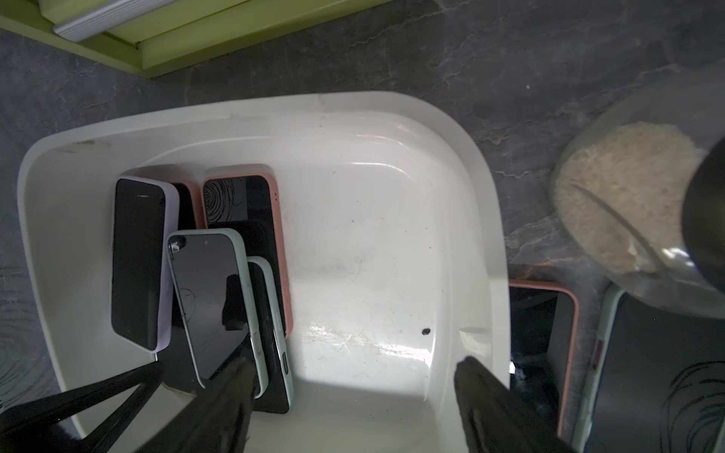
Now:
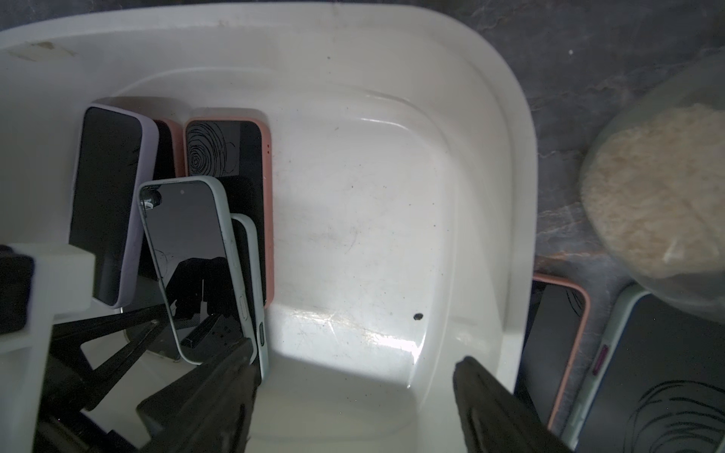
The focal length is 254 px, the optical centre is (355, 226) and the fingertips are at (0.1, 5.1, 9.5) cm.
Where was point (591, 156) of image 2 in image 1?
[556, 174]
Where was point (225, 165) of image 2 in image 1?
[238, 212]
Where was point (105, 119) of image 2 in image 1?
[133, 188]
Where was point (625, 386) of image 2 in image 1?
[638, 378]
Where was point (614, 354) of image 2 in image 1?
[608, 347]
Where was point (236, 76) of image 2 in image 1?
[243, 142]
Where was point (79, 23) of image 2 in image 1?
[118, 124]
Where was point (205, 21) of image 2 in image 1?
[219, 115]
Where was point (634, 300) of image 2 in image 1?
[617, 297]
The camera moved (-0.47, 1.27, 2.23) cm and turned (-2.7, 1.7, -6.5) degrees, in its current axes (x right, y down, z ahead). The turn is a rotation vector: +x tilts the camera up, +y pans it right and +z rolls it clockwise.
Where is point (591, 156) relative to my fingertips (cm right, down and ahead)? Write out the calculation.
Match in image 1: (556, 174)
Lens distortion: small
Without the rotation = (556, 174) rotated by (2.7, -1.7, 6.5) degrees = (551, 185)
Parallax in x = 551 - 591 = -40 px
Pixels from centre = 551 - 355 = 196 px
Depth = (focal length * move right - pixels from centre * move ahead) / parallax = (254 * (-0.47) - 196 * 2.23) / (-40) = (-119.38 - 437.08) / (-40) = -556.46 / (-40) = 13.9 cm
Right of the camera: about 12.9 cm
Down from the camera: about -3.6 cm
Offset = (right, down, depth) - fingertips = (12.9, -3.6, 13.9) - (0.1, 5.1, 9.5) = (12.8, -8.7, 4.4) cm
Between the fingers? no
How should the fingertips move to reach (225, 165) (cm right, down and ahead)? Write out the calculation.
Match in image 1: (238, 212)
Lens distortion: small, but non-square pixels can throw off triangulation
Depth: about 20.1 cm
Right of the camera: about -10.3 cm
Down from the camera: about -4.5 cm
Offset = (right, down, depth) - fingertips = (-10.3, -4.5, 20.1) - (0.1, 5.1, 9.5) = (-10.4, -9.6, 10.6) cm
Between the fingers? no
